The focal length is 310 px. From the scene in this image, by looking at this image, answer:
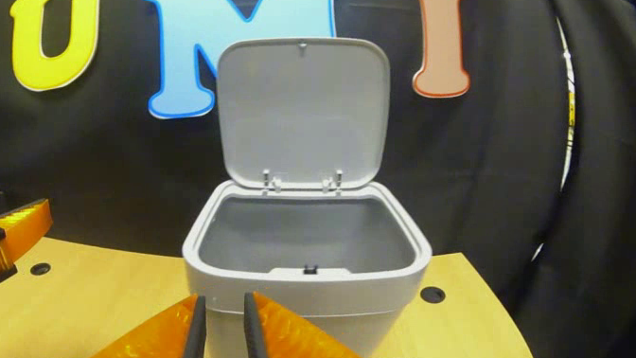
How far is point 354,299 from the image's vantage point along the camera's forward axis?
213mm

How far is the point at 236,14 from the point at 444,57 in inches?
15.96

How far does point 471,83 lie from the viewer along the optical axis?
1.834ft

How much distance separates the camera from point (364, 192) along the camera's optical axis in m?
0.376

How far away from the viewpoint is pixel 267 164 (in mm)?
364

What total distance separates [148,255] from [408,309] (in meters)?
0.552

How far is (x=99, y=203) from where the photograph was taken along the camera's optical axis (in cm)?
50.6

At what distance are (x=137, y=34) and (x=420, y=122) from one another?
0.561 m

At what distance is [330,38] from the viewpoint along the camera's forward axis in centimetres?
29.3

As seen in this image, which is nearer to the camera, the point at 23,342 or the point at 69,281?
the point at 23,342

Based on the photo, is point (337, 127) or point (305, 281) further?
point (337, 127)

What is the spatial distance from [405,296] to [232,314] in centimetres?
14.1

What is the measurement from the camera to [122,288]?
0.440m

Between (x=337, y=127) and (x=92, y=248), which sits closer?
(x=337, y=127)

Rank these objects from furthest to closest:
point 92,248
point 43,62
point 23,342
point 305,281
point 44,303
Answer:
point 92,248 > point 43,62 > point 44,303 > point 23,342 > point 305,281

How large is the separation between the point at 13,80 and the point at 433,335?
101.9 cm

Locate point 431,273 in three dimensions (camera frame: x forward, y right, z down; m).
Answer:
(0.625, 0.271, 0.234)

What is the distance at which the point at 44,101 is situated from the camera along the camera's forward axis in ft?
1.319

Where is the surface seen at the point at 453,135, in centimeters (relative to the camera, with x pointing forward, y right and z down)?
(59.4, 29.8, -9.6)

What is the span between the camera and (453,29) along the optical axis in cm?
50.4

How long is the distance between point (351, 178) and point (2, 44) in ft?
2.622

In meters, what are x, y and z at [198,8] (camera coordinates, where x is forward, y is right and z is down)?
(0.403, -0.178, -0.330)

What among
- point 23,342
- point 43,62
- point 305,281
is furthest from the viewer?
point 43,62
